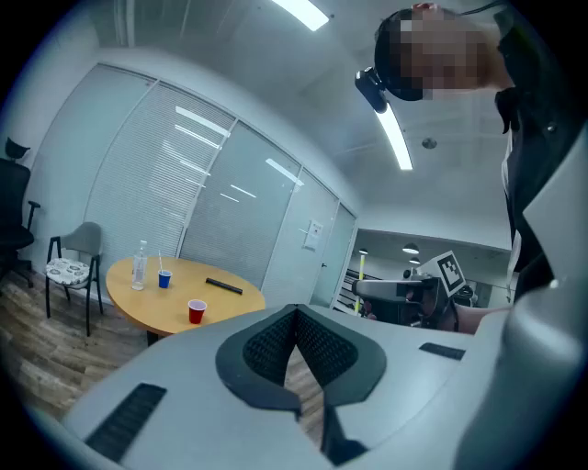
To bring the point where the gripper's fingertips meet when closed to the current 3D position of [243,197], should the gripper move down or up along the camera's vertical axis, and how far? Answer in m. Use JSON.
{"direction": "up", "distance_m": 0.493}

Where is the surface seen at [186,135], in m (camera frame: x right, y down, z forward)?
(-1.110, -1.040, 1.035)

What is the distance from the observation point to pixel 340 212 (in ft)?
9.02

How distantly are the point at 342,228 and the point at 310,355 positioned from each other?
116.42 inches

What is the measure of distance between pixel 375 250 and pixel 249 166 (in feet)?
21.08

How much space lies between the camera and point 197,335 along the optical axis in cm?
6.0

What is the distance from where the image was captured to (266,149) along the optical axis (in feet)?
5.31

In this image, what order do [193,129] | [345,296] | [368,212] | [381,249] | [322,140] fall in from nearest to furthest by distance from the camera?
[193,129] < [322,140] < [368,212] < [345,296] < [381,249]

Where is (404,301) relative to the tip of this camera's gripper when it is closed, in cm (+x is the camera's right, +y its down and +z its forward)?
(15.5, 4.5, 5.2)

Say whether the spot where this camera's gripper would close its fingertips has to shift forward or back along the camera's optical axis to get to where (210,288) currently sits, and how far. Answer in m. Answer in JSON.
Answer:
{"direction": "forward", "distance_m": 0.670}

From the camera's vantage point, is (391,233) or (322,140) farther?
(391,233)

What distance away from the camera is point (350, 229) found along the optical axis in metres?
3.08

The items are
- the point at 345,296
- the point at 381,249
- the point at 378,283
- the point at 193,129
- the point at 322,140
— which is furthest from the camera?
the point at 381,249

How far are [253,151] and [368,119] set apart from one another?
190.7cm

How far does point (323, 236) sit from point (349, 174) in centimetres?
157.8

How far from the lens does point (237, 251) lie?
1561 millimetres

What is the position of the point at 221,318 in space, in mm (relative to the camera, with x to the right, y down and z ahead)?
(-330, 382, 535)

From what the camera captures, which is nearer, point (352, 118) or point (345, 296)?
point (352, 118)

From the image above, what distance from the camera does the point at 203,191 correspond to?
1.25m

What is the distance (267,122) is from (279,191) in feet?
3.27

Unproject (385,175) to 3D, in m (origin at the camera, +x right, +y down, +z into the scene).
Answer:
(2.166, -1.424, 2.808)

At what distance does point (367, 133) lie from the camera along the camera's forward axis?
1.93 m

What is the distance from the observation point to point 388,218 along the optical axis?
2778mm

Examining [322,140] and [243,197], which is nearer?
[243,197]

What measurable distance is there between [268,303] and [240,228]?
3.853 ft

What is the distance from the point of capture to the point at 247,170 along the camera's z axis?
1513 millimetres

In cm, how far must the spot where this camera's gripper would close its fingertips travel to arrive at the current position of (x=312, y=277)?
246.3
